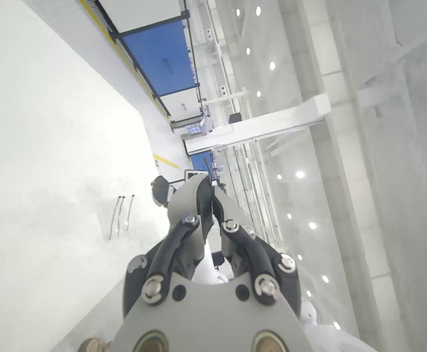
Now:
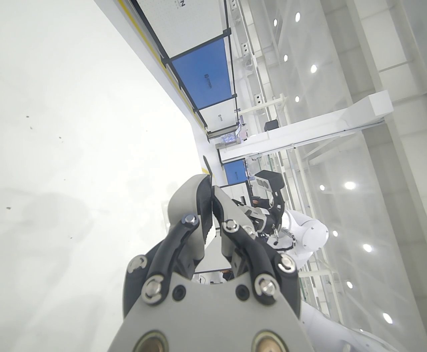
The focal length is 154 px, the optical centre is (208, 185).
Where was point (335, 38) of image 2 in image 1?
[292, 36]
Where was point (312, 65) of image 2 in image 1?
[271, 62]
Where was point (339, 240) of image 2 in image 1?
[292, 221]
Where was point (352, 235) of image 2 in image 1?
[301, 217]
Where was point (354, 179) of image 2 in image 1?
[303, 169]
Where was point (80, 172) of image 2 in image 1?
out of view
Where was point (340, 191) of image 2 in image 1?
[293, 179]
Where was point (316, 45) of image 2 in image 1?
[275, 41]
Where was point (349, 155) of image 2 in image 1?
[299, 148]
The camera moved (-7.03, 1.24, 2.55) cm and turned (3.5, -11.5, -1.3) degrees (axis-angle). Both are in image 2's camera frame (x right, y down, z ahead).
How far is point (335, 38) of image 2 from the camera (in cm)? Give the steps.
Same point in image 1: (292, 36)
Lens distortion: too large to triangulate
Depth by eye ≈ 228.9 cm
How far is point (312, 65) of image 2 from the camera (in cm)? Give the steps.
Same point in image 1: (271, 62)
Lens distortion: small
Without the rotation = (271, 62) rotated by (-3.5, 11.5, 1.3) degrees = (310, 66)
Parallax in x = 310 - 312 = -2 px, too small to triangulate
Depth by eye ≈ 288.7 cm
